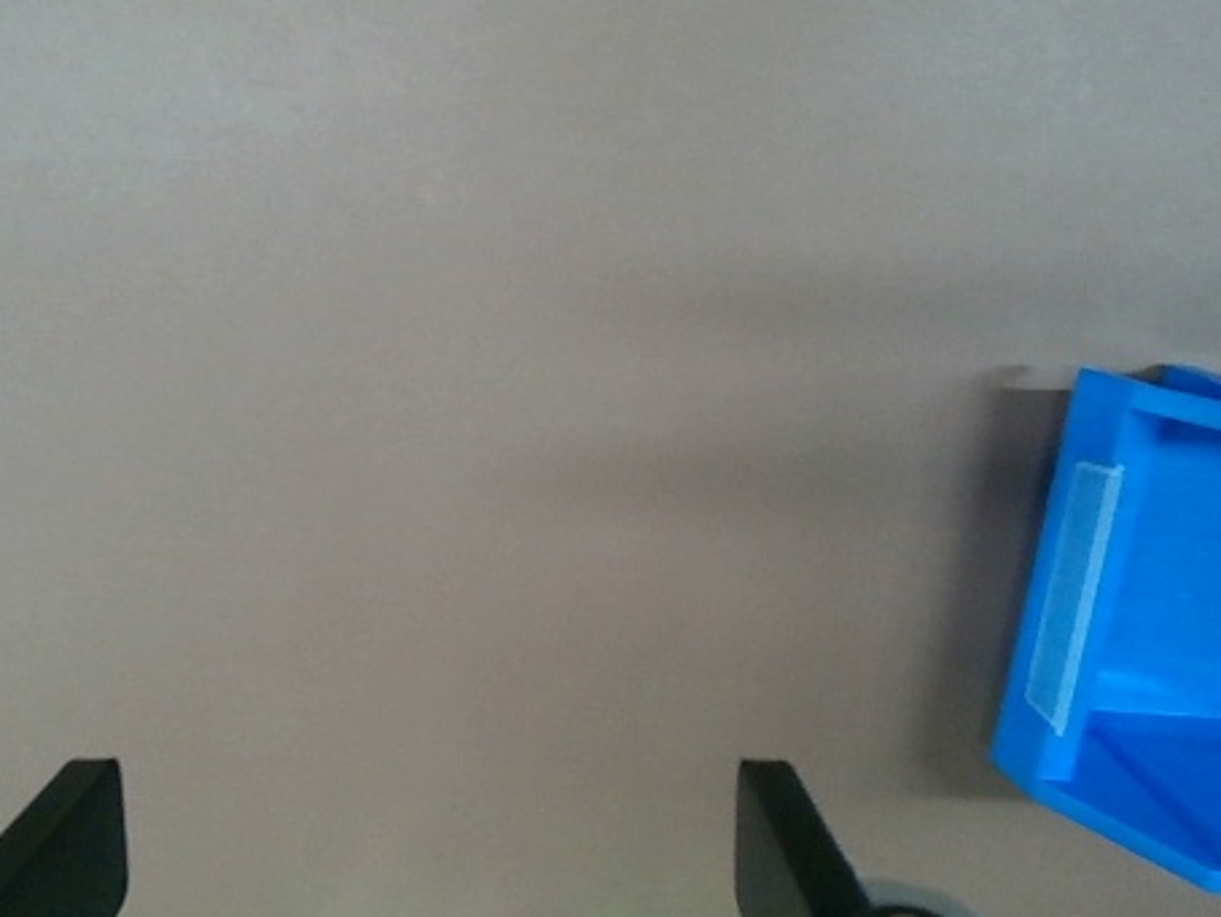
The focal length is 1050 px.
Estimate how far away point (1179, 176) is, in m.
0.569
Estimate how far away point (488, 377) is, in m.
0.608
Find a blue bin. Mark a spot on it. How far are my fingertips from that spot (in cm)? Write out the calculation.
Where the fingertips would meet: at (432, 830), depth ≈ 16.4 cm
Blue bin: at (1173, 719), depth ≈ 65.3 cm
Forward = object depth − fingertip depth = 65.3 − 16.4 = 48.9 cm
Right of the fingertips ≈ 43.8 cm
Down from the fingertips ≈ 11.7 cm
Straight-line distance = √(forward² + right² + down²) = √(48.9² + 43.8² + 11.7²) = 66.7 cm
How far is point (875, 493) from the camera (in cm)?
62.0
